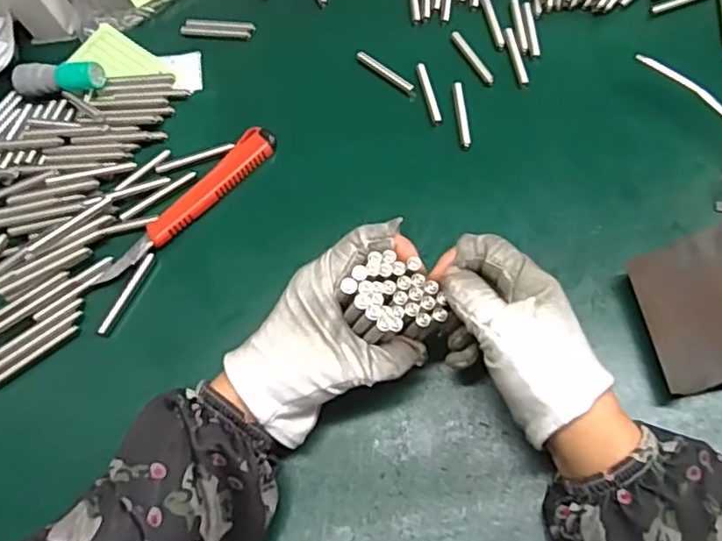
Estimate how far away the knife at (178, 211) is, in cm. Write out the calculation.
Opposite edges: (101, 284), (265, 128)
Actual size parallel to the image plane ≈ 15.8 cm
Size in the image = √((265 - 101)² + (284 - 128)²) = 226 px
Focal length ≈ 620 px
Depth = focal length · actual size / size in the image = 620 · 15.8 / 226 = 43.3 cm
